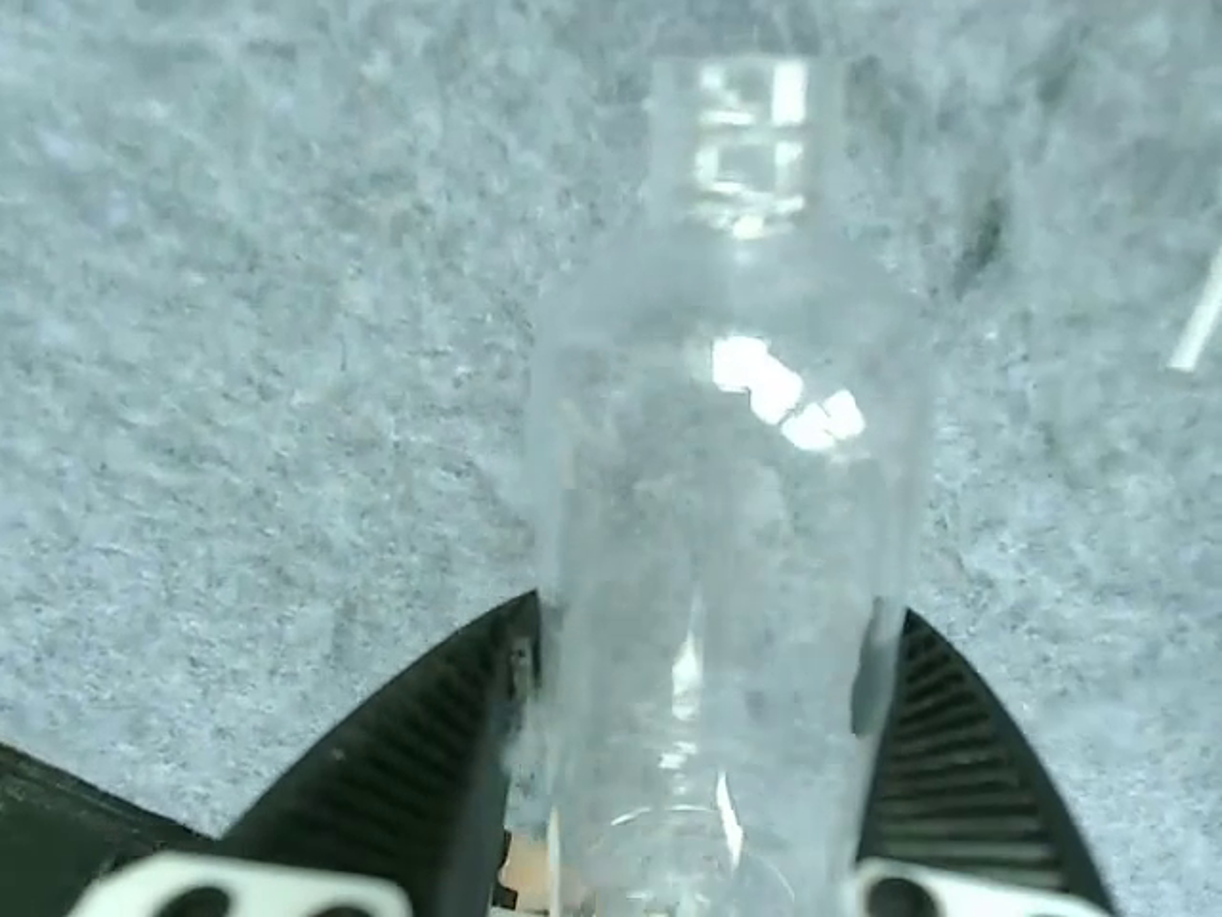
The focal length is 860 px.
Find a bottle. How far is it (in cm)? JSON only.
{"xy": [732, 371], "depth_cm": 13.8}
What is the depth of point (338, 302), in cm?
14.7
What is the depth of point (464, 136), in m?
0.134
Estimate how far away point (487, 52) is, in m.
0.128
